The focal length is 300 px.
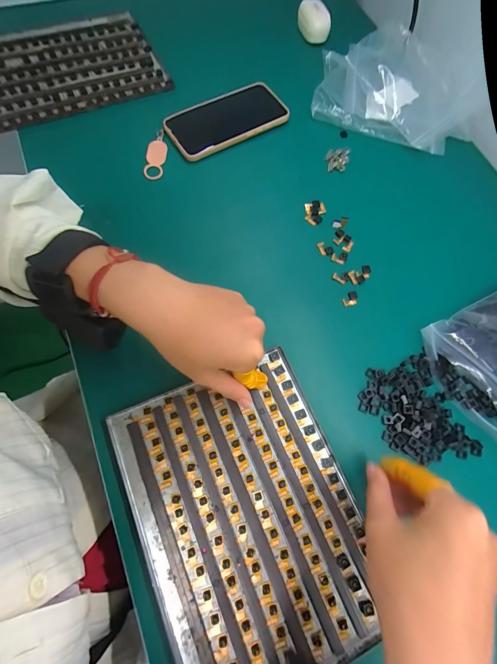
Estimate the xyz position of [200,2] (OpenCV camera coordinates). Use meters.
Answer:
(-0.088, -0.602, 0.549)

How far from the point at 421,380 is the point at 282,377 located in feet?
0.48

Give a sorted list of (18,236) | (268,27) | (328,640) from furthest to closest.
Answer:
(268,27) → (328,640) → (18,236)

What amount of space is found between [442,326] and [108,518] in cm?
38.5

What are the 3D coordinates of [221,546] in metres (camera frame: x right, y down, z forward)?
(-0.023, 0.181, 0.253)

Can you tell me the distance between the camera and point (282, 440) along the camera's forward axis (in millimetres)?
284

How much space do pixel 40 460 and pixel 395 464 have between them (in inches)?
11.42

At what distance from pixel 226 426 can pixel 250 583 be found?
12.5 centimetres

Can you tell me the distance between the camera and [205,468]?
27.2 centimetres

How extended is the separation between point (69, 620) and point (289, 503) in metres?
0.17

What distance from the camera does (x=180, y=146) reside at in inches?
15.15

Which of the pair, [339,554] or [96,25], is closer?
[339,554]

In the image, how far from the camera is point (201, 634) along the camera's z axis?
0.765ft

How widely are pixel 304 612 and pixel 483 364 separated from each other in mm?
265

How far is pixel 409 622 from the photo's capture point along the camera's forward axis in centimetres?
15.2

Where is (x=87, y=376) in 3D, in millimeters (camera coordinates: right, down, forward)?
(-148, 41, 275)

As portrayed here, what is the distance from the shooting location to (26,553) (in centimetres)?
17.2

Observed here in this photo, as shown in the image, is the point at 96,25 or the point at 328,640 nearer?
the point at 328,640

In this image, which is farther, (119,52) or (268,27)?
(268,27)

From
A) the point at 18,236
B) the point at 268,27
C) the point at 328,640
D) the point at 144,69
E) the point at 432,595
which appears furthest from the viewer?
the point at 268,27

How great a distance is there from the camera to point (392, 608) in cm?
15.8

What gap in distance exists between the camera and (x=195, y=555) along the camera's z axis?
0.25 metres

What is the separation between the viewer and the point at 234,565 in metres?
0.25
